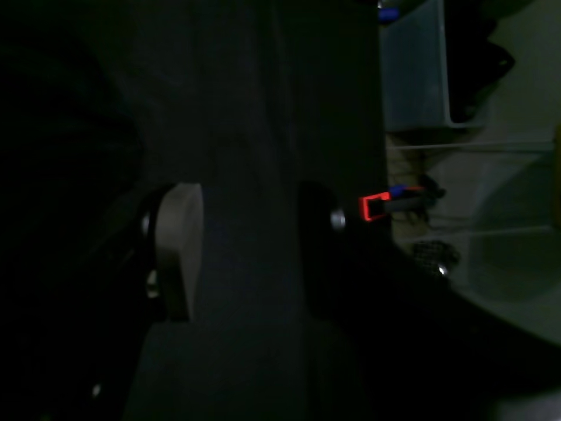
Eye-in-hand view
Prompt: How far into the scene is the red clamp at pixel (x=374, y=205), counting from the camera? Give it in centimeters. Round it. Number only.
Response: 41

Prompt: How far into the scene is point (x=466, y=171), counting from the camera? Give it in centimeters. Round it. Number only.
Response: 181

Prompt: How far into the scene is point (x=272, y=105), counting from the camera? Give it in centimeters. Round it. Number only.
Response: 32

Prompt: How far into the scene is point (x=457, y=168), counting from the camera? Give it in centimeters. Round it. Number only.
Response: 184

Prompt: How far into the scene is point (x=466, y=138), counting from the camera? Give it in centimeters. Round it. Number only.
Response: 173

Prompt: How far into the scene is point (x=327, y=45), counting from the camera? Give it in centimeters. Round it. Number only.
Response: 37

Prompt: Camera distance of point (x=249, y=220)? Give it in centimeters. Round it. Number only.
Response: 30

